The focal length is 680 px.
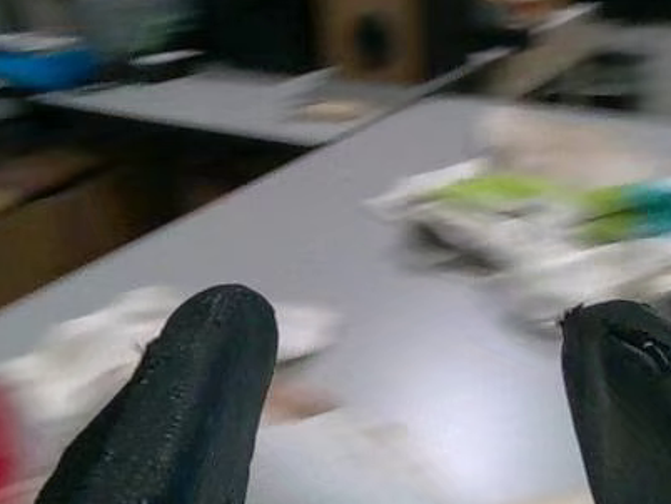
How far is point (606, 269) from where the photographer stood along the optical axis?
0.590 m

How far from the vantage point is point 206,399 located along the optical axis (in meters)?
0.069

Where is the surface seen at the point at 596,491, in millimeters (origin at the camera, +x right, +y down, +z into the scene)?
(35, 32, 88)

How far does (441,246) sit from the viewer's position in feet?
2.338

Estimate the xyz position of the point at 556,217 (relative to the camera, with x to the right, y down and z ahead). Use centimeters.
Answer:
(21.7, -3.3, 65.8)

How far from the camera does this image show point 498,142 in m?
0.882

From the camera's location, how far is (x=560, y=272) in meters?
0.593

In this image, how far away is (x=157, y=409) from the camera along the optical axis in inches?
2.63

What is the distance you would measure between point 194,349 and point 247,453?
18 mm

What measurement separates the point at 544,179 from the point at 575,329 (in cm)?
73.7

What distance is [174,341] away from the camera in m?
0.080

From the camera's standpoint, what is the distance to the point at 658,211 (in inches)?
22.94

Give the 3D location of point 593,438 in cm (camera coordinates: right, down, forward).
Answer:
(3.4, 2.5, 8.9)

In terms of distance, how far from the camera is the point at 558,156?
2.735ft

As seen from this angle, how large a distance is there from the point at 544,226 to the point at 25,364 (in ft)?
1.610
